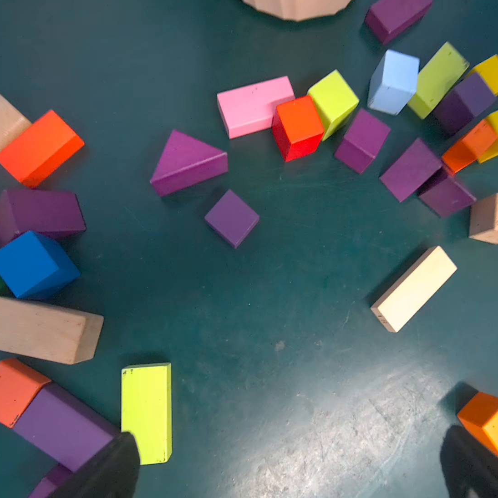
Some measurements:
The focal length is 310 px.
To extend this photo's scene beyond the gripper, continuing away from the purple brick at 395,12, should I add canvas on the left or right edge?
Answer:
Left.
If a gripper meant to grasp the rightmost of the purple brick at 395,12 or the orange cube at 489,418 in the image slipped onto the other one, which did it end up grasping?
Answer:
The purple brick.
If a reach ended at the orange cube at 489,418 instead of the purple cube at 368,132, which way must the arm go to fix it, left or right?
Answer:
Left.
